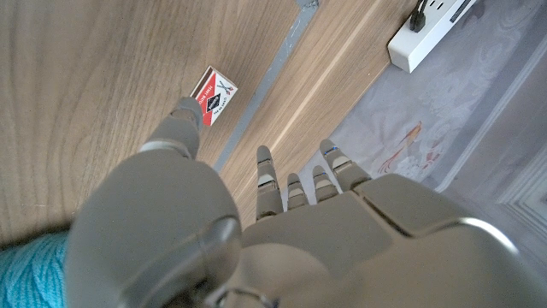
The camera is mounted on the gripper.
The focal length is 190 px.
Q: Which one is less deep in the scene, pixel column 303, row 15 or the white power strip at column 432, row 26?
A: Pixel column 303, row 15.
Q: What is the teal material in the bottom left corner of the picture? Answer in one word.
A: Yarn
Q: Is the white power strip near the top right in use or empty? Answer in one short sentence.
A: It has a black plug in it.
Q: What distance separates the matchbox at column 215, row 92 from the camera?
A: 20.2 centimetres.
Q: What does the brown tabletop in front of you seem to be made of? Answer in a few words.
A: Wood or wood laminate
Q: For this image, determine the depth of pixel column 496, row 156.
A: 29.9 centimetres.
